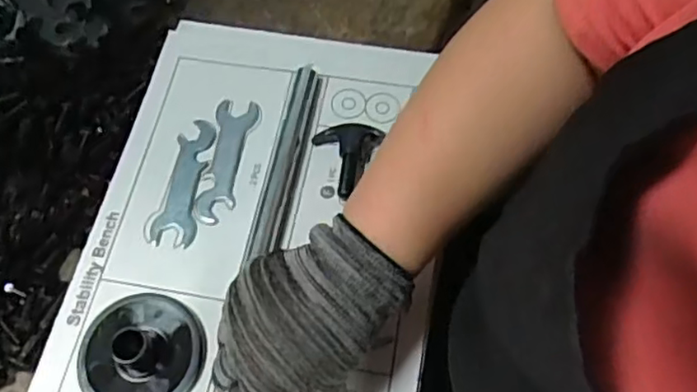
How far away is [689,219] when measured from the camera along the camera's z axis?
0.208m

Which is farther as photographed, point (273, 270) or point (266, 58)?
point (266, 58)

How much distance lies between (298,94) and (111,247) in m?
0.166

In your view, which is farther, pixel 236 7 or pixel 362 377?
pixel 236 7

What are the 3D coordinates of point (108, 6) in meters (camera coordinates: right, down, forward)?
(-0.195, -0.154, 0.521)

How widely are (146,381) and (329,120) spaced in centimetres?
20.9

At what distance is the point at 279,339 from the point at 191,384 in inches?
3.89

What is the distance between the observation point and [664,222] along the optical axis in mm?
214

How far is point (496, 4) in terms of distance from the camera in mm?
346

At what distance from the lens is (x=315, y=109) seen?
1.514ft

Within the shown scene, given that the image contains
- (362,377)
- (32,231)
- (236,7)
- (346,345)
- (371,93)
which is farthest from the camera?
(236,7)

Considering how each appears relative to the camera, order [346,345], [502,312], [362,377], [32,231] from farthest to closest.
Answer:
1. [32,231]
2. [362,377]
3. [346,345]
4. [502,312]

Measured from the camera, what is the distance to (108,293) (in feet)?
1.325

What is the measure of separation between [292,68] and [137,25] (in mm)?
141

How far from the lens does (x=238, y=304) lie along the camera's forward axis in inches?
12.96

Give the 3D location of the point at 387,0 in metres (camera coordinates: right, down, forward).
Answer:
(0.032, -0.158, 0.521)

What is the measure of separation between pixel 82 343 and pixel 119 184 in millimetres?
110

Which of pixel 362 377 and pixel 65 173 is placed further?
pixel 65 173

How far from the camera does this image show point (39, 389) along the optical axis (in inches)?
15.18

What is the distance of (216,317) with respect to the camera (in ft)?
1.291

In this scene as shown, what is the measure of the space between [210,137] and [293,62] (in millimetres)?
83

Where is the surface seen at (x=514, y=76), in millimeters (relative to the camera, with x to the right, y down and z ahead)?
(84, -61, 327)

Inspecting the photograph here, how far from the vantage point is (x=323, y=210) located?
0.429 metres
